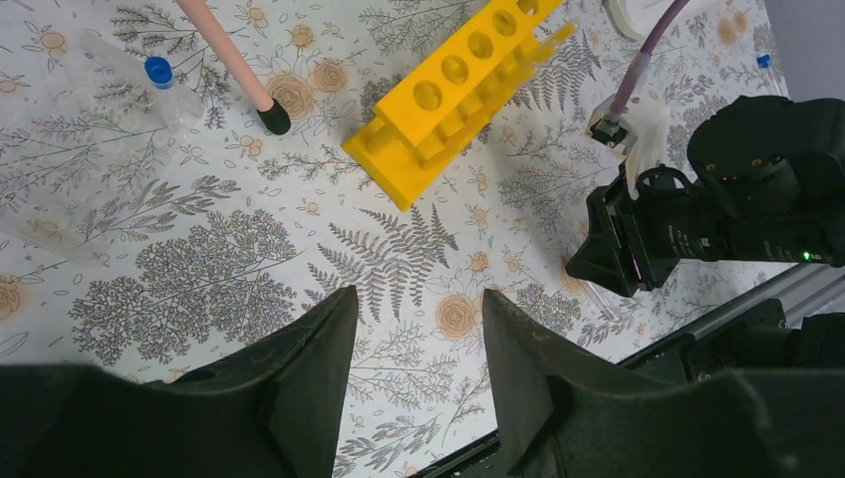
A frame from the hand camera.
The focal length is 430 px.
Question: Does reaching the blue cap located at (159, 72) mean moving the hand left or right?
Answer: left

Question: Determine the axial distance between the fingertips and the blue cap located at (159, 72). [cm] Just the number.
Answer: 14.6

